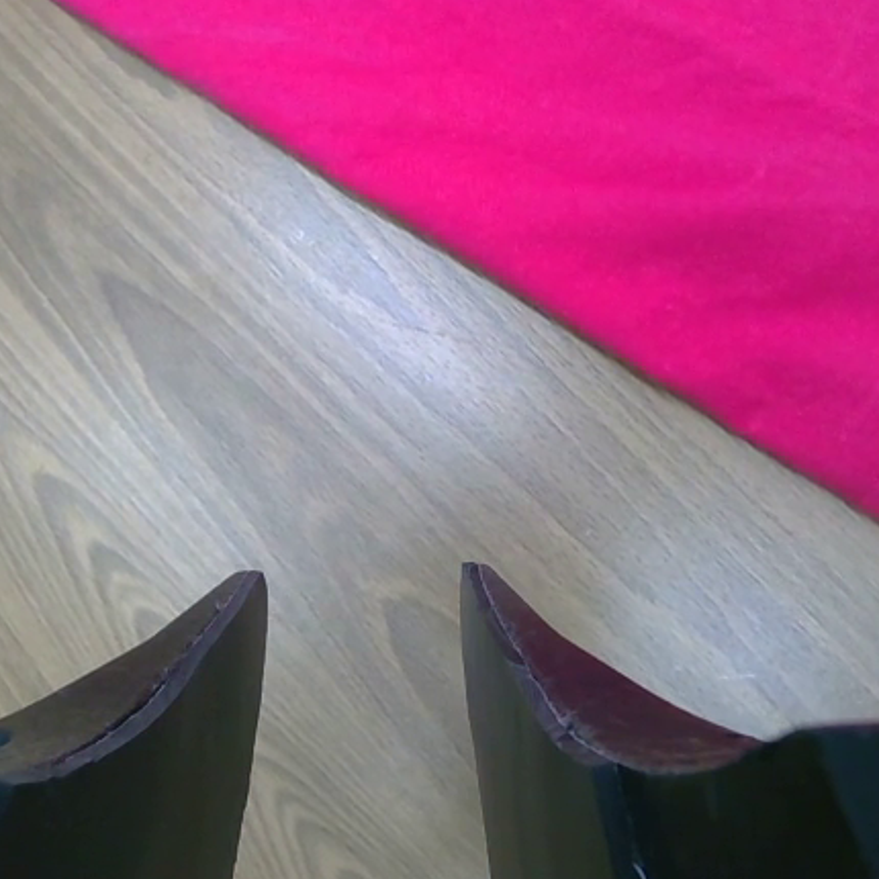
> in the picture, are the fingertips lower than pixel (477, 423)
yes
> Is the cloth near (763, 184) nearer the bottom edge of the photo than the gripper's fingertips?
no
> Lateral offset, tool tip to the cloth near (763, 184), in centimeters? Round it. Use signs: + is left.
-12
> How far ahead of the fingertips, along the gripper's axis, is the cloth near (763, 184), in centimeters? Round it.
13
